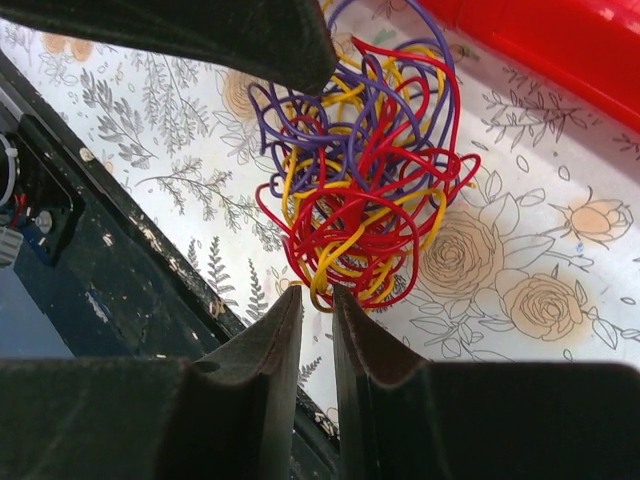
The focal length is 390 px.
The distance from the camera to the spot at <612, 115> is 12 centimeters.
The spot at <364, 222> appears at a camera distance of 14 centimeters.
From the camera's viewpoint, the closer of the black table rail near <90, 260> and the spot at <271, 120> is the spot at <271, 120>.
Measured from the camera, the closer of the spot at <483, 226> and the spot at <54, 106> is the spot at <483, 226>.
